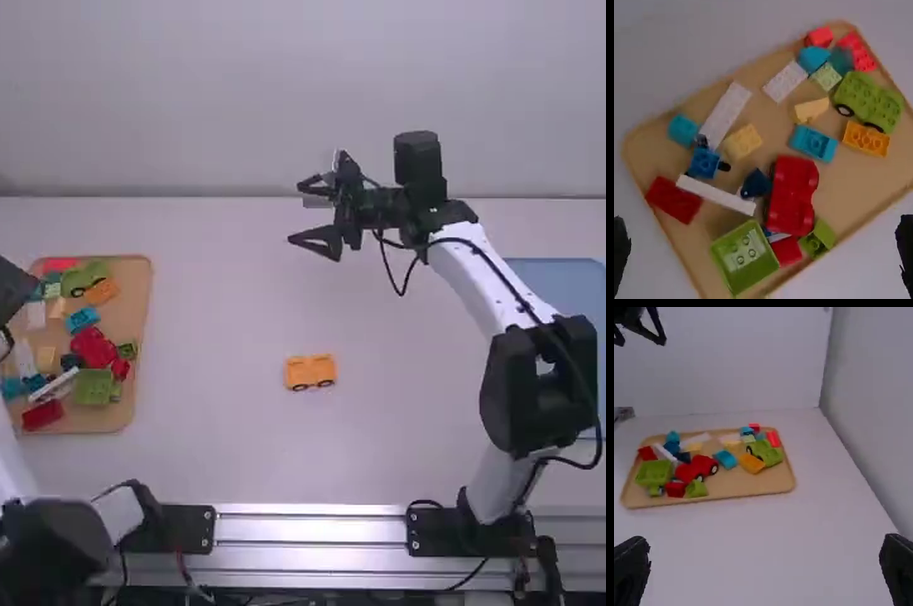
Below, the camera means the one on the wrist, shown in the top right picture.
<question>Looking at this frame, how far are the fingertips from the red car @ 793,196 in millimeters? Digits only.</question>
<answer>260</answer>
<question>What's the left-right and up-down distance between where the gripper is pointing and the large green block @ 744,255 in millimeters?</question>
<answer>23 to the left, 212 down</answer>
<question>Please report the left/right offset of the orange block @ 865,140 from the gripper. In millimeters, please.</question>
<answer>139 to the right</answer>
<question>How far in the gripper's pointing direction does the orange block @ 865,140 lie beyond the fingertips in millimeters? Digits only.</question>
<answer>264</answer>
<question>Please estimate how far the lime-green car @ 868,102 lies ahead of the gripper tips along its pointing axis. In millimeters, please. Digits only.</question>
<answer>293</answer>
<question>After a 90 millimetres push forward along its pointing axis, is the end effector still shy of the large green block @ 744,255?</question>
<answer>yes</answer>
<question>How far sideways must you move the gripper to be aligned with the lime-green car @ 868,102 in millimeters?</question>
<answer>146 to the right</answer>
